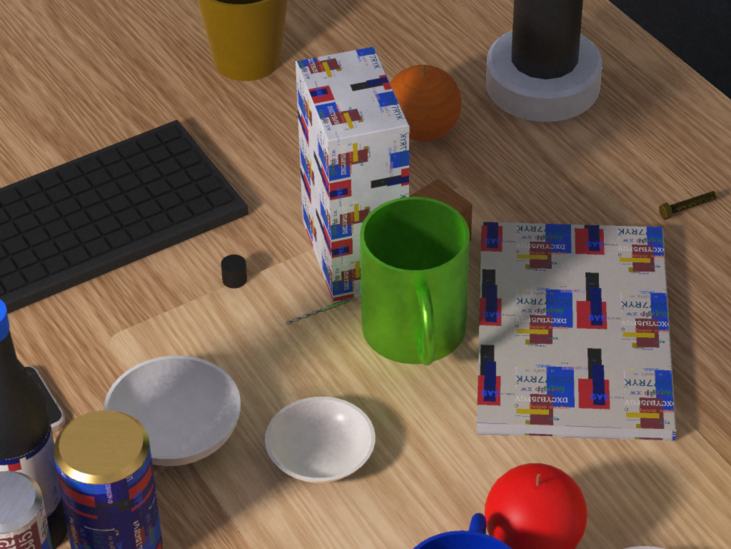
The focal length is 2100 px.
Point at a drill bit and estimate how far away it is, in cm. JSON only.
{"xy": [320, 310], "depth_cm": 169.6}
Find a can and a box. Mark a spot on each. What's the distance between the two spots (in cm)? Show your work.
Can: pixel (108, 482), depth ≈ 142.6 cm
Box: pixel (348, 156), depth ≈ 159.9 cm
Gap in the image plane ≈ 28.2 cm
Depth gap = 159.9 - 142.6 = 17.3 cm
Total distance = √(gap in the image plane² + depth gap²) = √(28.2² + 17.3²) = 33.1 cm
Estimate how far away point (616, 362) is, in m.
1.64
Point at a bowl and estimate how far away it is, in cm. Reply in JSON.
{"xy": [178, 406], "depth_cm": 162.4}
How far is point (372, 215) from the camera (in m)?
1.63
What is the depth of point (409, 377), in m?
1.65
